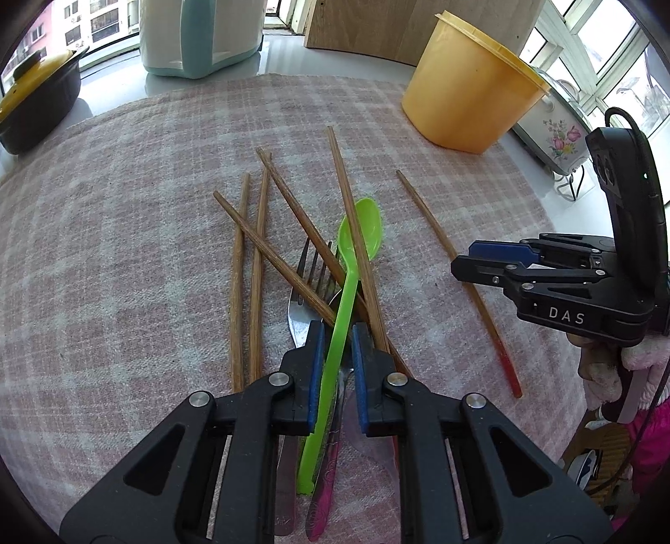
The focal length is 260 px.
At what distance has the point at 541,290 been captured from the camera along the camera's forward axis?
98 mm

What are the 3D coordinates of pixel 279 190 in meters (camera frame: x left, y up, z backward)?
(0.040, 0.051, -0.171)

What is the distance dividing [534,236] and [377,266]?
0.233m

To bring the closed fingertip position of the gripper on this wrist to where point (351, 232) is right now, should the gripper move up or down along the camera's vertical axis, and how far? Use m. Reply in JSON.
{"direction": "up", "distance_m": 0.052}

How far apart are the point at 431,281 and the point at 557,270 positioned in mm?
91

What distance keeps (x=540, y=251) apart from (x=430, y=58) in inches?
8.57

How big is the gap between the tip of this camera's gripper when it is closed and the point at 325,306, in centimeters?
1.4

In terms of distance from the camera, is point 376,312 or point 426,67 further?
point 426,67

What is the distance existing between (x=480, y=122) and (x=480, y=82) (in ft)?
0.182

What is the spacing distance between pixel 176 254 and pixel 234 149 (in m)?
0.094

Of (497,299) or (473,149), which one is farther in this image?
(473,149)

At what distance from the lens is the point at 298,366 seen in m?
0.084

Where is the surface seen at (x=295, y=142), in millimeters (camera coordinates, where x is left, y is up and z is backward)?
(34, 100, -194)

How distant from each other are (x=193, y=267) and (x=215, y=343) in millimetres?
46

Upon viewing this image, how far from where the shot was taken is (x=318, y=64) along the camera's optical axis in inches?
10.92

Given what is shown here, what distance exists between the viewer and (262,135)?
7.43 inches

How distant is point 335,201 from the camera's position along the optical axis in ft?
0.593

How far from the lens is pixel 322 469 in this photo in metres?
0.108

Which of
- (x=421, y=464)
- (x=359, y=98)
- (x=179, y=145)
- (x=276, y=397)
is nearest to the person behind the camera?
(x=421, y=464)

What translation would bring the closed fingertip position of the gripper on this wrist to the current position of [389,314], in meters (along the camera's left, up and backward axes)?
(-0.034, 0.003, -0.027)

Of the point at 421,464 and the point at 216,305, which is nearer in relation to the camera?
the point at 421,464

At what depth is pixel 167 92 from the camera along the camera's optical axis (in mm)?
188

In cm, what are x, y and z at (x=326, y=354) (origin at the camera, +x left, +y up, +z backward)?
(0.5, -4.6, -12.5)

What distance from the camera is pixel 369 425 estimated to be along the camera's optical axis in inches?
2.40

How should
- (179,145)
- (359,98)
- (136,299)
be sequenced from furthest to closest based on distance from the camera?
(359,98) > (179,145) > (136,299)

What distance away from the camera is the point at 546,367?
6.99 inches

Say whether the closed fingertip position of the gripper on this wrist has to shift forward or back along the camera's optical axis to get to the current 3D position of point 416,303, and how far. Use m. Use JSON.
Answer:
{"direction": "forward", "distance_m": 0.035}
